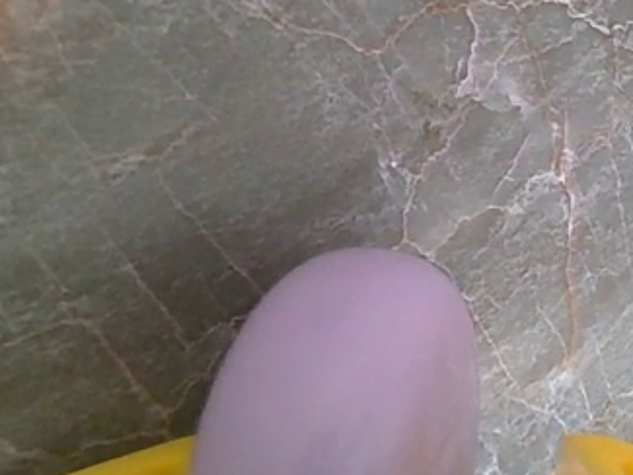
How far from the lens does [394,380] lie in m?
0.070

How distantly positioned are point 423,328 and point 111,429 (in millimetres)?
40

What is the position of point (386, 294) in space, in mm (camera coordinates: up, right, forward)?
(-6, 7, 76)

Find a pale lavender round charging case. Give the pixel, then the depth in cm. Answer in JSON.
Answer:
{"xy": [332, 458], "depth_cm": 6.5}

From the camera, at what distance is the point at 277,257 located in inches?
3.92

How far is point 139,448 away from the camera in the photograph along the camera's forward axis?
9.5cm

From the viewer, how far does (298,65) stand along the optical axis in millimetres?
96

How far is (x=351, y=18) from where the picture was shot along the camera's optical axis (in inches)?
3.88

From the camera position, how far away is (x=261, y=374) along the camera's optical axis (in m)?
0.069

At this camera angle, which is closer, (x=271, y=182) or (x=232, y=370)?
(x=232, y=370)

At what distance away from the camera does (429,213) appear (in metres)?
0.110

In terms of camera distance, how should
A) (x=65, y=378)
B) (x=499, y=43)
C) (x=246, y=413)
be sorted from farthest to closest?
1. (x=499, y=43)
2. (x=65, y=378)
3. (x=246, y=413)

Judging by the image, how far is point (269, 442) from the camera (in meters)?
0.066

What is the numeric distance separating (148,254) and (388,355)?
34 mm

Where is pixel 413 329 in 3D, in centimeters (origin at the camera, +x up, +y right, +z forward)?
(-0.9, 1.0, 7.5)

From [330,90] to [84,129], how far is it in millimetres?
31

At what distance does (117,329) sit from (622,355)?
9.2 cm
